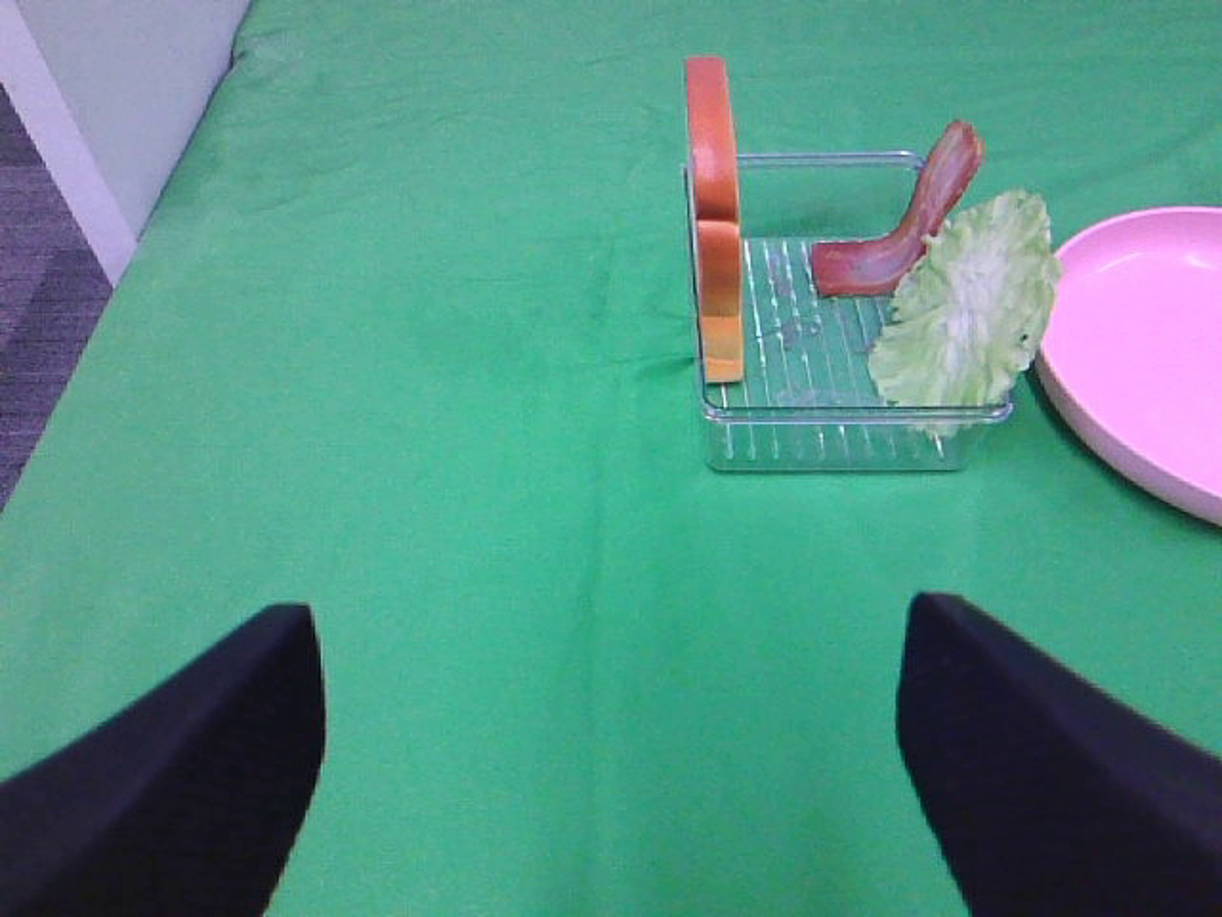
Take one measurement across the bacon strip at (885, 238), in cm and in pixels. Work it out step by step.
Actual size ≈ 10.5 cm
Opposite edges: (824, 294), (982, 151)
Size in pixels = sqrt((982 - 824)^2 + (294 - 151)^2) = 213 px
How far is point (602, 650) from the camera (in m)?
0.385
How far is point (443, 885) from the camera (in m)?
0.329
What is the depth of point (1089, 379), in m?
0.468
